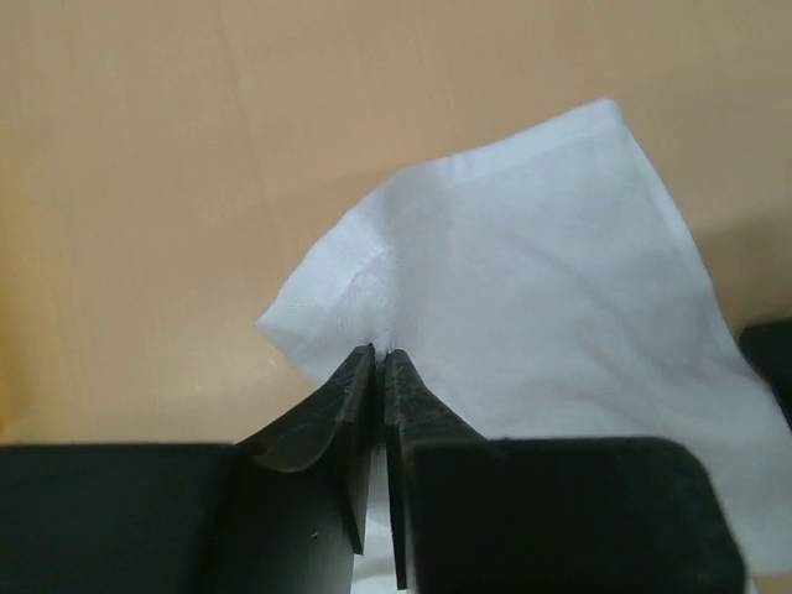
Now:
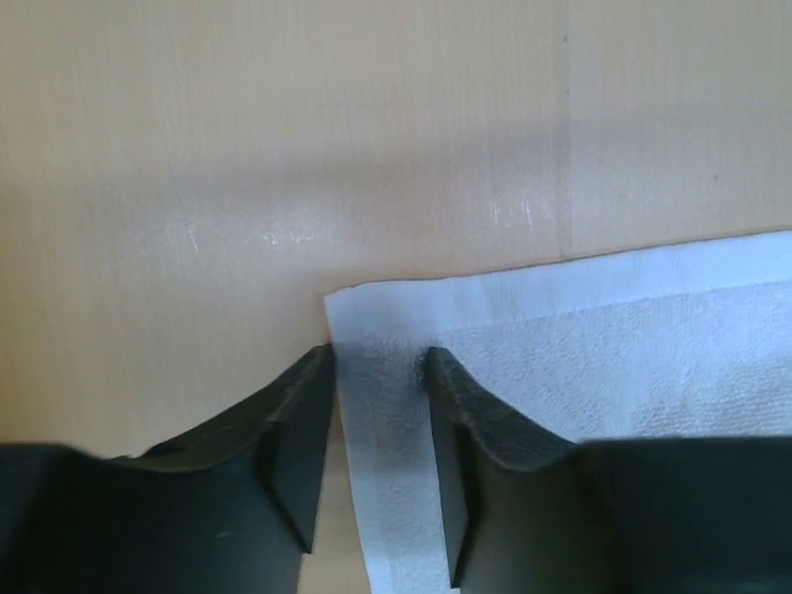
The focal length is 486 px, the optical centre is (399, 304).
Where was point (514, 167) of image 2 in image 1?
[233, 208]
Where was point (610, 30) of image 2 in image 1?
[264, 136]
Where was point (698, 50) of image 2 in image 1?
[307, 134]
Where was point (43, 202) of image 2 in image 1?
[28, 274]
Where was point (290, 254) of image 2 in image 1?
[137, 273]
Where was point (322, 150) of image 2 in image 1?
[145, 222]
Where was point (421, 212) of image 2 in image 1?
[194, 239]
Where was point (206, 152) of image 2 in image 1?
[96, 235]
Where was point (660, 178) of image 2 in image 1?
[304, 195]
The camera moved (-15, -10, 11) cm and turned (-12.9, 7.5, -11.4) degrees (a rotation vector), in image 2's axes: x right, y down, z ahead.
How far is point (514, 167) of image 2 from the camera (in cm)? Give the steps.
Same point in image 1: (233, 208)
Lens distortion: small
Corrected for the turn = (233, 208) rotated by (12.9, -7.5, 11.4) degrees = (178, 35)
Disparity in x = 178 - 514 = -336 px
Pixels from centre = 178 - 399 = -221 px
Depth = (focal length · move right - pixels from centre · move ahead) / disparity = (486 · (-15) - (-221) · 11) / (-336) = (-7290 - (-2431)) / (-336) = -4859 / (-336) = 14.5 cm
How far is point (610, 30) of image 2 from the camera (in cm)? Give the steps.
Same point in image 1: (264, 136)
Lens distortion: small
Corrected for the turn = (264, 136) rotated by (12.9, -7.5, 11.4) degrees = (226, -46)
Disparity in x = 226 - 610 = -384 px
Pixels from centre = 226 - 399 = -173 px
Depth = (focal length · move right - pixels from centre · move ahead) / disparity = (486 · (-15) - (-173) · 11) / (-384) = (-7290 - (-1903)) / (-384) = -5387 / (-384) = 14.0 cm
